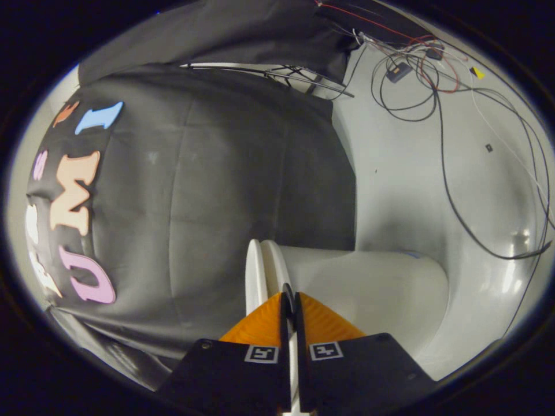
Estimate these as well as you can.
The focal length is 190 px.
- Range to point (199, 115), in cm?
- 48.6 cm
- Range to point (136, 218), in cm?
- 46.0 cm
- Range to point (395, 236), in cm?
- 38.6 cm
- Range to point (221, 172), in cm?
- 50.0 cm
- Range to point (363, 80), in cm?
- 50.7 cm
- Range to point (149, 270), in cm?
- 46.5 cm
